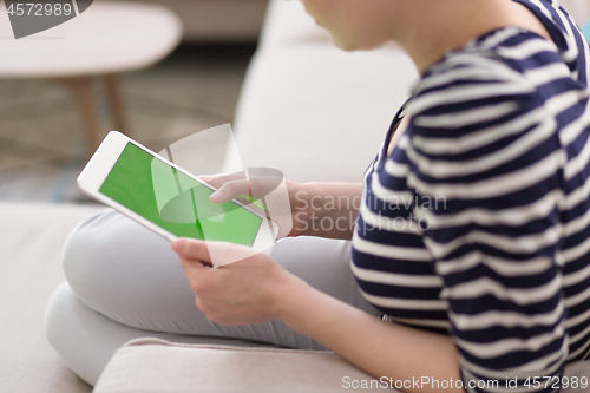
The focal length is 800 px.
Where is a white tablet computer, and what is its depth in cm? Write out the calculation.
Pixel: (170, 197)
Edge pixels: (90, 162), (274, 242)
Size in pixels = sqrt((274 - 90)^2 + (242 - 162)^2) = 201 px
Actual size: about 18.5 cm
Distance from the camera = focal length * actual size / size in pixels = 800 * 18.5 / 201 = 73.6 cm
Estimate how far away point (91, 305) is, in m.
0.791
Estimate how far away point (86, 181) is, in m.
0.685
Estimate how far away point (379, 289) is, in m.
0.656
